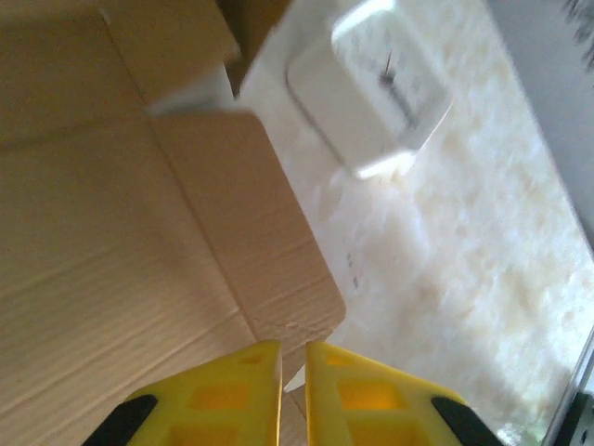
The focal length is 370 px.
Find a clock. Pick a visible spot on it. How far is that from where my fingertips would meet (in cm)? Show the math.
Where the fingertips would meet: pixel (294, 359), depth ≈ 9.4 cm
Clock: pixel (364, 81), depth ≈ 20.3 cm
Ahead = object depth - fingertip depth = 20.3 - 9.4 = 10.9 cm
Right of the fingertips ≈ 4.0 cm
Down from the fingertips ≈ -11.5 cm
Total distance = sqrt(ahead^2 + right^2 + down^2) = sqrt(10.9^2 + 4.0^2 + (-11.5)^2) = 16.3 cm
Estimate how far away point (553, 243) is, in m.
0.370
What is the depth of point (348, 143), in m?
0.220
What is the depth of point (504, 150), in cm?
34.9
